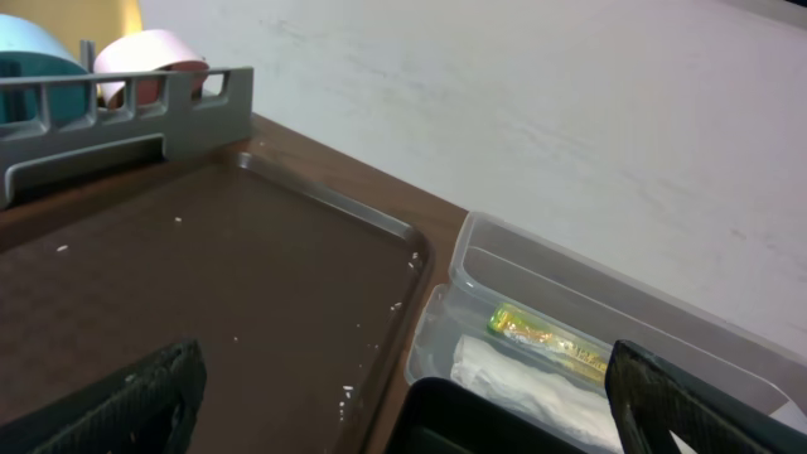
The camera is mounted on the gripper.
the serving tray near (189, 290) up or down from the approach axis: down
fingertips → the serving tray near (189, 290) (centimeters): 27
